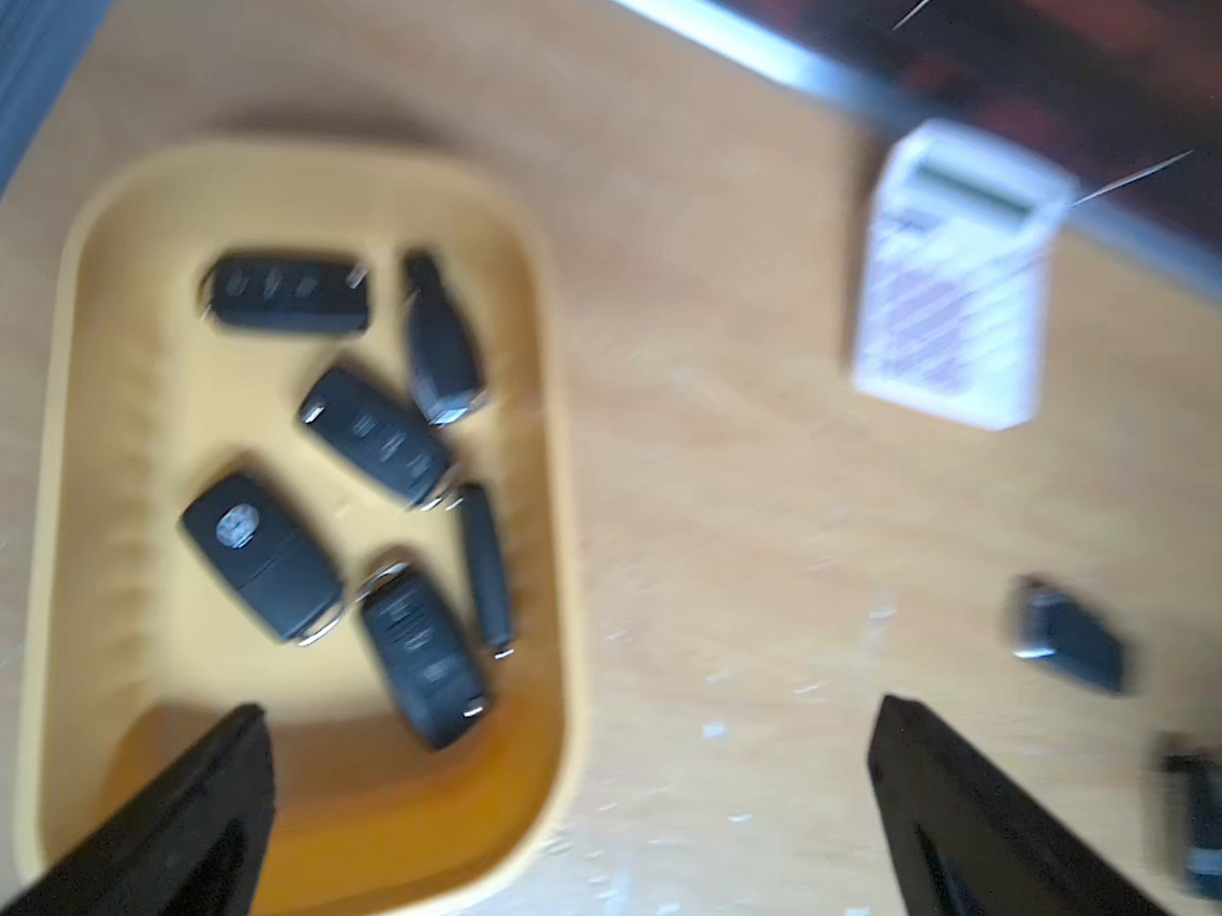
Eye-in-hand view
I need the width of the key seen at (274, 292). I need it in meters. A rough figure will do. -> approx. 0.03 m
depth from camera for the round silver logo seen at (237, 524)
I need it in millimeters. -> approx. 247 mm
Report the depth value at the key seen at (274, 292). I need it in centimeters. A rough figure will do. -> approx. 27 cm
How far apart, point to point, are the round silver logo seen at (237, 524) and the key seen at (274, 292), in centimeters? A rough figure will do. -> approx. 9 cm
